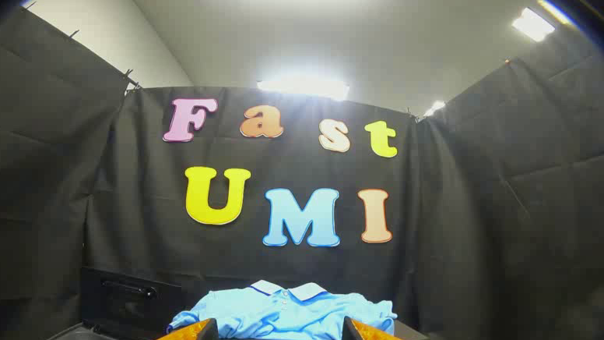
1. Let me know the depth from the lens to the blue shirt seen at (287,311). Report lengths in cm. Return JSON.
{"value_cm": 37.0}
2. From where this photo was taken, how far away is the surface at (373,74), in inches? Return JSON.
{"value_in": 116.0}
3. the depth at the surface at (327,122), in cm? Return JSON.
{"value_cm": 145.1}
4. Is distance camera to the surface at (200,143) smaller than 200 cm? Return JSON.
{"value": true}
